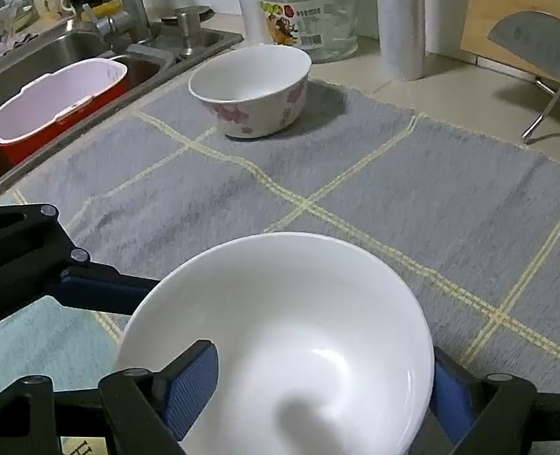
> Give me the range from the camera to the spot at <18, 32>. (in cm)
103.2cm
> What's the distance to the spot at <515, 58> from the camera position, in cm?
32.2cm
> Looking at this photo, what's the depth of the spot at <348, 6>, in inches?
17.8in
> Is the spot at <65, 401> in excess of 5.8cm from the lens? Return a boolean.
true
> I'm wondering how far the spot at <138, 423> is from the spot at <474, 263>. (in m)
0.236m
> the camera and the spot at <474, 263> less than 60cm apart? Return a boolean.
true
